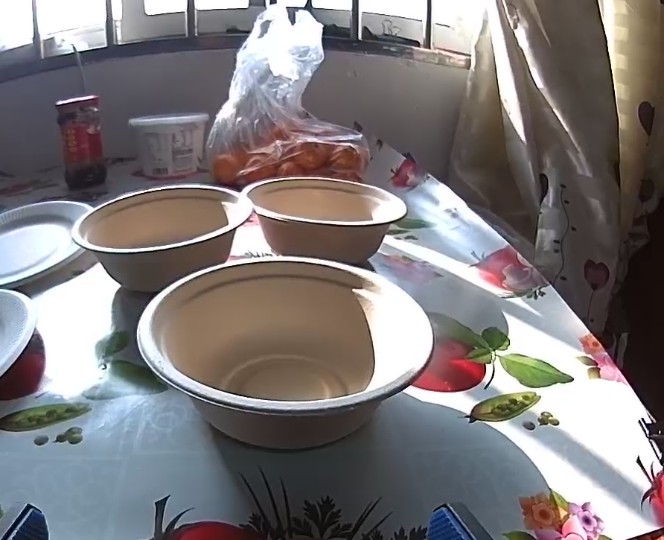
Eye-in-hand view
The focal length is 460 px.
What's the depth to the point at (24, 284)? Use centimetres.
31.2 cm

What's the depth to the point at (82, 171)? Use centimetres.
58.6 cm

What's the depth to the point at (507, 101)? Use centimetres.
67.1 cm

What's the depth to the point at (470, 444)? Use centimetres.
20.5 cm

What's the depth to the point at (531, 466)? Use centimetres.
19.4 cm

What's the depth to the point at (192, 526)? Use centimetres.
14.6 cm

